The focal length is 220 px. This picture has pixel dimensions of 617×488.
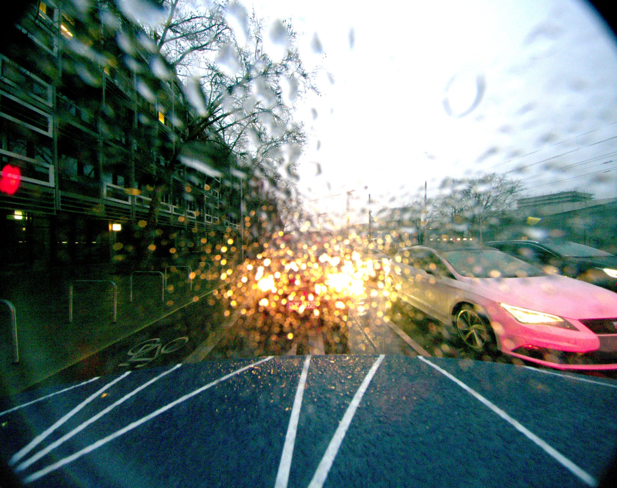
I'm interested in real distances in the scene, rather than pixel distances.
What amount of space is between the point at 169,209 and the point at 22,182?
41.9ft

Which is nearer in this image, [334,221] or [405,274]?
[405,274]

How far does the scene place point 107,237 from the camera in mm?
15779

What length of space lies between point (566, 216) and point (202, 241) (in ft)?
185

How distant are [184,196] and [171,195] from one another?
248 centimetres

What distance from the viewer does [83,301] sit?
643cm

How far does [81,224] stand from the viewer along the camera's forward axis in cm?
1773

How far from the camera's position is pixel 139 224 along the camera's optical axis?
18455 millimetres

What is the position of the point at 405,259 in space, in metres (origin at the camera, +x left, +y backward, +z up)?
(-2.19, -4.96, -0.31)

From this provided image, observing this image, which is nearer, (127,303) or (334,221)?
(127,303)

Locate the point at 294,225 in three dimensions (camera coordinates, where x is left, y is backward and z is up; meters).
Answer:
(4.00, -55.41, 5.40)

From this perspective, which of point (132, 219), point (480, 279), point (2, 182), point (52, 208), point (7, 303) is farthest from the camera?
point (132, 219)

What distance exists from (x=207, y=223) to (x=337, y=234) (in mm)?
41697

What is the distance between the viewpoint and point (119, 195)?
53.4 ft

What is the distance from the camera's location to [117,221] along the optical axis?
1599 cm

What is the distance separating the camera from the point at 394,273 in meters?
5.33

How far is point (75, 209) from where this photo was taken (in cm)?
1196

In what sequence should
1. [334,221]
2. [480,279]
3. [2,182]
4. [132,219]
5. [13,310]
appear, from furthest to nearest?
1. [334,221]
2. [132,219]
3. [2,182]
4. [13,310]
5. [480,279]

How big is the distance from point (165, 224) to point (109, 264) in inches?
271

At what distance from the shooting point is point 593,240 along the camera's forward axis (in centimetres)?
3107

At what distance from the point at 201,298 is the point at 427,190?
704 inches

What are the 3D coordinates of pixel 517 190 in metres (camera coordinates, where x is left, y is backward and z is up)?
(-54.15, -56.42, 14.66)

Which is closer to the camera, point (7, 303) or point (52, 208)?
point (7, 303)
